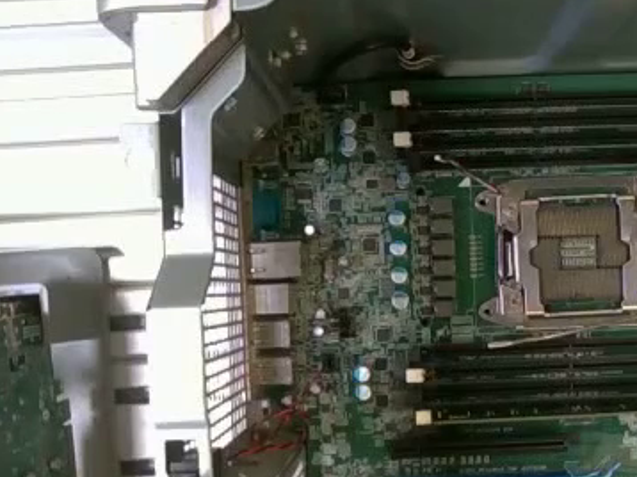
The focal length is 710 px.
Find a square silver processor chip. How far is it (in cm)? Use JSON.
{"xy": [577, 235], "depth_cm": 35.4}
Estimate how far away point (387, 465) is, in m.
0.36
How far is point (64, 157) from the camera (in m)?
0.38
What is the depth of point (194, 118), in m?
0.22
